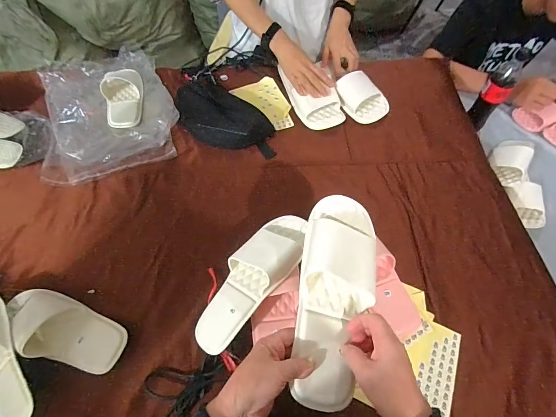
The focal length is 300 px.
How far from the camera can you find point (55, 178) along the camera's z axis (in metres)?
0.660

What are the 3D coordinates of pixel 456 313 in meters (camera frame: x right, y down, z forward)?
(0.323, 0.191, 0.554)

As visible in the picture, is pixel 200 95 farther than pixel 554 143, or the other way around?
pixel 554 143

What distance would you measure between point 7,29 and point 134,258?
153.7cm

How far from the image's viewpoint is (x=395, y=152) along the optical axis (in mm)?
745

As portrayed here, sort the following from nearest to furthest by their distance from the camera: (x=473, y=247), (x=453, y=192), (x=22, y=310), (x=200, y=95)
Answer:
(x=22, y=310) → (x=473, y=247) → (x=453, y=192) → (x=200, y=95)

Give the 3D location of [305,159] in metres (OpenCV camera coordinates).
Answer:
(0.066, -0.118, 0.729)

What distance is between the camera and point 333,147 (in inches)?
29.47

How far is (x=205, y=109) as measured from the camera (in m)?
0.754

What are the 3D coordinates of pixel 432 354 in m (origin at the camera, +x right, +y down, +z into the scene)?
(0.260, 0.247, 0.513)

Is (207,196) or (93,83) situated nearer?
(207,196)

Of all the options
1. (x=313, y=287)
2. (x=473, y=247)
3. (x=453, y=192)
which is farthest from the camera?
(x=453, y=192)

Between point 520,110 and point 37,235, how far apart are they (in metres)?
1.326

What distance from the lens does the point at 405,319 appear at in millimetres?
535

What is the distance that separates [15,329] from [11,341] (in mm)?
22

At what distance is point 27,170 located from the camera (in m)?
0.705

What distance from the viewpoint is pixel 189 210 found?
668 mm

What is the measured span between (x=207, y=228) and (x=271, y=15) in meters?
0.583

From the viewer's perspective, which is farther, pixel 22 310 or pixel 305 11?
pixel 305 11

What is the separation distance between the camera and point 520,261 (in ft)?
1.947

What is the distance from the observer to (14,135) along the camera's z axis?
0.725 m

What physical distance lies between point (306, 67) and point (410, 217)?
0.441m

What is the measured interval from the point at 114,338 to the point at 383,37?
2611 millimetres
